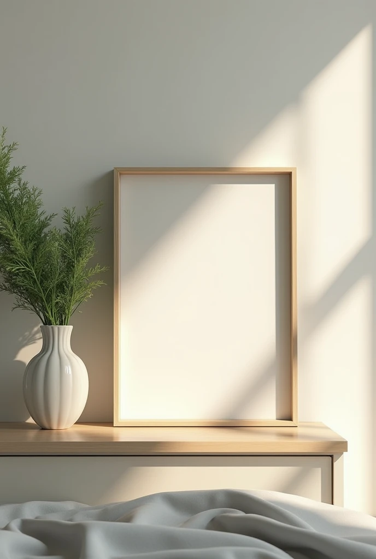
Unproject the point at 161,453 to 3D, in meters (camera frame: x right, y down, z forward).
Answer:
(-0.08, 0.50, 1.62)

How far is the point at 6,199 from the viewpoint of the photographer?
1779mm

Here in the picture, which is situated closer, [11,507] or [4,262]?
[11,507]

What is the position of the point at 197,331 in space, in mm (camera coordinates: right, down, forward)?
(31, 177, 1931)

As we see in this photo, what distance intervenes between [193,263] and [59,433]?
2.29ft

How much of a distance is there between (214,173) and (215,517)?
1188mm

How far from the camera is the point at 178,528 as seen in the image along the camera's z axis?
3.26 feet

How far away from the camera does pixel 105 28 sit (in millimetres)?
2010

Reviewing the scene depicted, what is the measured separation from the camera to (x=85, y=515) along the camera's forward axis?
4.03ft

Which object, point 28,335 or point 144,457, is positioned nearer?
point 144,457

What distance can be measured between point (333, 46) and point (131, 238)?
991 mm

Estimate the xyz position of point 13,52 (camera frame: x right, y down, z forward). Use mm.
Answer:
(-614, -801, 2010)

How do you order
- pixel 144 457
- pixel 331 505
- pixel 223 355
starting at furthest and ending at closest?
pixel 223 355, pixel 144 457, pixel 331 505

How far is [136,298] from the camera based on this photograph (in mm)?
1939

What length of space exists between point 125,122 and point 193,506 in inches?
52.6

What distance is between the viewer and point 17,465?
161 cm

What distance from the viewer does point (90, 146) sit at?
200cm

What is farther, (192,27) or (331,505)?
(192,27)

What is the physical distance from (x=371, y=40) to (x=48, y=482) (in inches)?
71.8

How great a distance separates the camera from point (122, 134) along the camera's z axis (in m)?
2.00

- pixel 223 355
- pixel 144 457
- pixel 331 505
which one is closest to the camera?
pixel 331 505

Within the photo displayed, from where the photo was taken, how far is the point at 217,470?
1615 mm

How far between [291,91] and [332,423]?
3.86 feet
